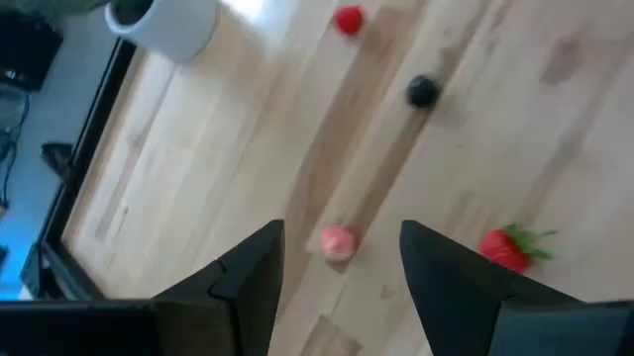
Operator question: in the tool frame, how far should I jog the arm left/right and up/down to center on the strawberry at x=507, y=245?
111 mm to the right / 54 mm down

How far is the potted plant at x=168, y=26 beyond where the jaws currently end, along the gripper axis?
Roughly 282 mm

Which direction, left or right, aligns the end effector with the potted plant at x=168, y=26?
Left

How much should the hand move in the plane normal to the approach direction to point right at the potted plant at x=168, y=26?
173 mm to the left / 95 mm up

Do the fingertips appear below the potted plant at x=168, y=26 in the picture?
Yes

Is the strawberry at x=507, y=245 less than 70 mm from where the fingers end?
No

